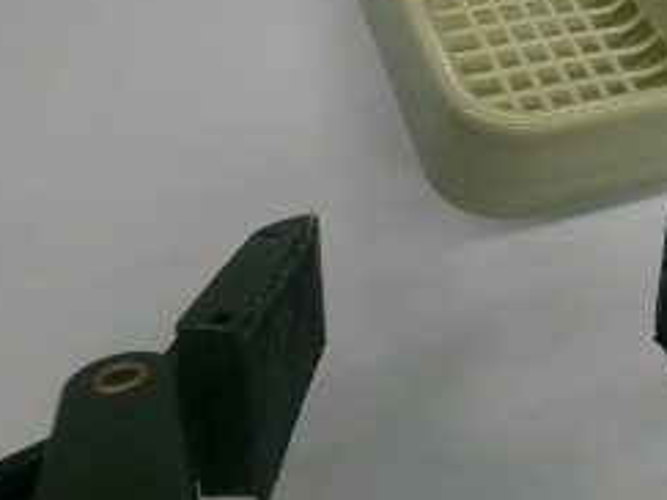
<question>Depth reading at the surface at x=660, y=212? Report lengths in cm. Round it. Just the number.</question>
<answer>15</answer>
<question>Please compare the surface at x=437, y=388 and the surface at x=555, y=94 and say which is nearer to the camera.</question>
<answer>surface at x=437, y=388</answer>
<question>What's the z-distance of the surface at x=424, y=443 from the camera? Report lengths in cm. Round it. Just the number.</question>
<answer>13</answer>
<question>What distance separates the surface at x=366, y=1 from the camera? Report lengths in cm. Round it. Just the number.</question>
<answer>19</answer>
<question>the depth at the surface at x=330, y=133? Report lengths in cm. Round it. Just the number.</question>
<answer>17</answer>
<question>Determine whether the surface at x=635, y=122 is positioned at a distance of less than 6 cm from the camera. (Y/N)</question>
<answer>N</answer>
<question>Measure the surface at x=424, y=443 to the surface at x=330, y=133, straight line. Report lengths in cm. Round it. Just the number.</question>
<answer>9</answer>
